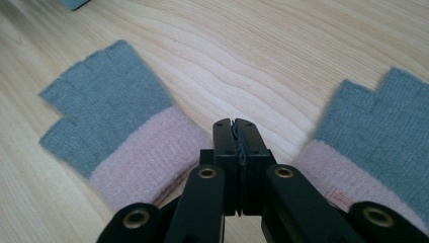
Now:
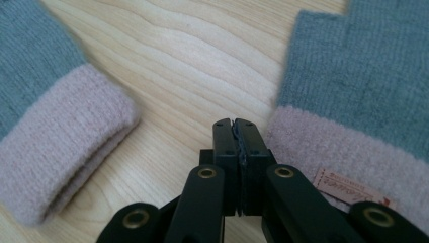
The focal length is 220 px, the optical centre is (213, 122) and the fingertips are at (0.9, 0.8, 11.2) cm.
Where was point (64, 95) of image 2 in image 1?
[159, 129]
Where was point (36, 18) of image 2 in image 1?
[134, 65]
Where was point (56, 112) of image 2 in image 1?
[153, 141]
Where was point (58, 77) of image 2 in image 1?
[152, 113]
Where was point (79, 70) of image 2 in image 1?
[169, 110]
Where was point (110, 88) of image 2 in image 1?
[193, 128]
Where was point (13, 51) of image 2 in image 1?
[116, 87]
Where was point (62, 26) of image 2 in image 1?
[154, 74]
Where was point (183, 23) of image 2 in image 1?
[245, 83]
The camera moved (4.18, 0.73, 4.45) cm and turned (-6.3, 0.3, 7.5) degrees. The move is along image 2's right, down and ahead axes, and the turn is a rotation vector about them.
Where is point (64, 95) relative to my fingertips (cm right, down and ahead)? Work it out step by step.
Same point in image 1: (159, 129)
Lens distortion: small
Without the rotation = (159, 129) rotated by (6.3, -0.3, -7.5) degrees = (158, 112)
Shift in x = 158 - 64 = 94 px
Pixels from centre = 158 - 213 = -55 px
Depth = (focal length * move right - pixels from centre * move ahead) / shift = (220 * 4.18 - (-55) * 4.45) / 94 = (919.6 - (-244.75)) / 94 = 1164.35 / 94 = 12.4 cm
Right of the camera = (x - centre x) * depth / focal length = (64 - 213) * 12.4 / 220 = -8.4 cm
Down from the camera = (y - centre y) * depth / focal length = (95 - 122) * 12.4 / 220 = -1.5 cm
From the fingertips = (right, down, depth) - fingertips = (-8.4, -1.5, 12.4) - (0.9, 0.8, 11.2) = (-9.3, -2.3, 1.2) cm
If I closed now, would that point be between the fingertips? no
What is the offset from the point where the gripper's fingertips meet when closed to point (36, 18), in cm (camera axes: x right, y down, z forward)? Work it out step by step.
Same point in image 1: (134, 65)
Lens distortion: small
Without the rotation = (134, 65) rotated by (6.3, -0.3, -7.5) degrees = (121, 50)
Shift in x = 121 - 36 = 85 px
Pixels from centre = 121 - 213 = -92 px
Depth = (focal length * move right - pixels from centre * move ahead) / shift = (220 * 4.18 - (-92) * 4.45) / 85 = (919.6 - (-409.4)) / 85 = 1329 / 85 = 15.6 cm
Right of the camera = (x - centre x) * depth / focal length = (36 - 213) * 15.6 / 220 = -12.6 cm
Down from the camera = (y - centre y) * depth / focal length = (18 - 122) * 15.6 / 220 = -7.4 cm
From the fingertips = (right, down, depth) - fingertips = (-12.6, -7.4, 15.6) - (0.9, 0.8, 11.2) = (-13.5, -8.2, 4.4) cm
If I closed now, would that point be between the fingertips? no
